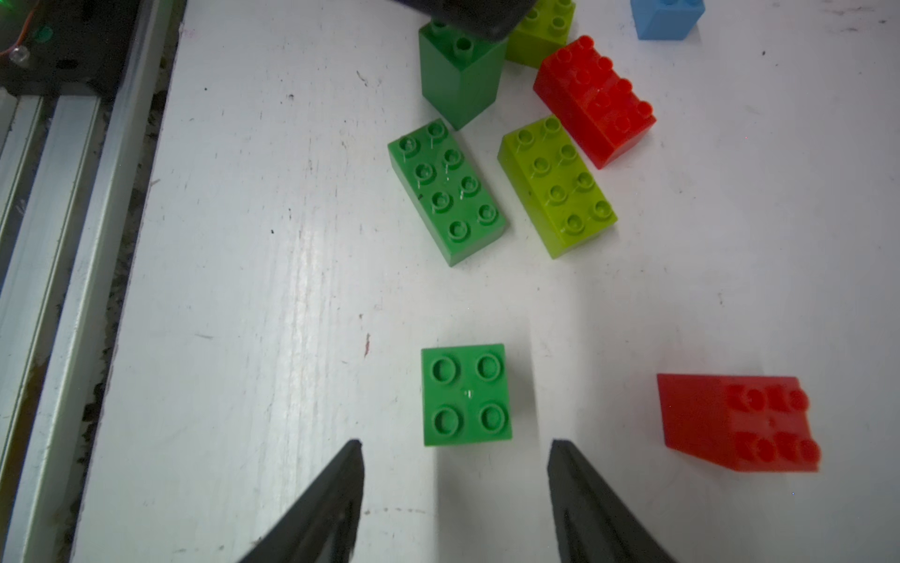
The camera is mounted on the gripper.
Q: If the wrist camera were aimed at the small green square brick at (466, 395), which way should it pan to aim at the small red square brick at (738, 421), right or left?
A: Right.
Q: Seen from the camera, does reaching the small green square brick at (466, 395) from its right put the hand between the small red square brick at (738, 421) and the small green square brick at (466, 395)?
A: Yes.
